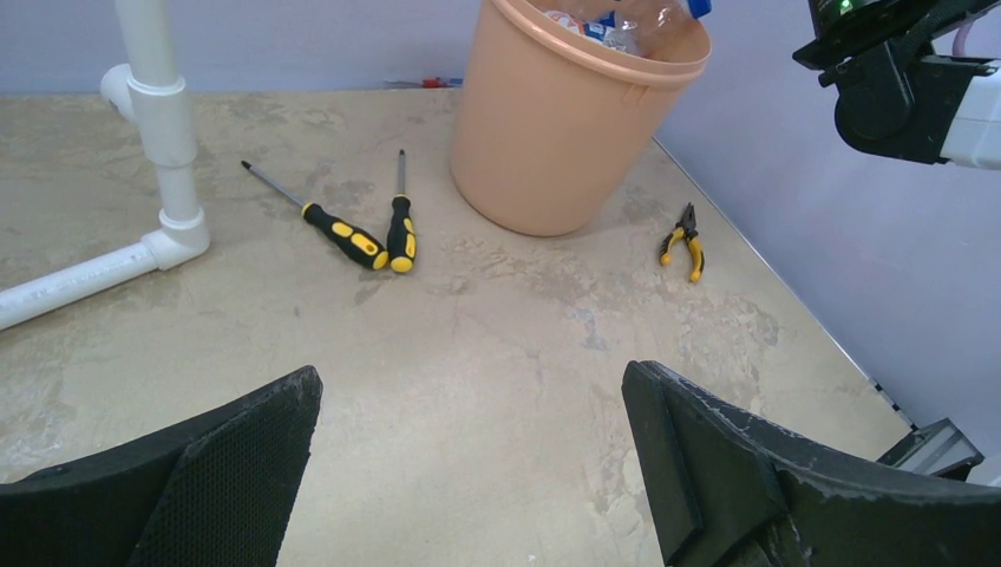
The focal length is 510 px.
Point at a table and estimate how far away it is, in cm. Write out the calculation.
Pixel: (496, 332)
Opposite edges: (13, 328), (822, 328)
Size in pixels = 822 - 13 = 809 px
True size ~ 85.7 cm
Distance = focal length * true size / size in pixels = 510 * 85.7 / 809 = 54.0 cm
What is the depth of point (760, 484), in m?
0.08
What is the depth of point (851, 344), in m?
0.71
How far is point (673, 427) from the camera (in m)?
0.11
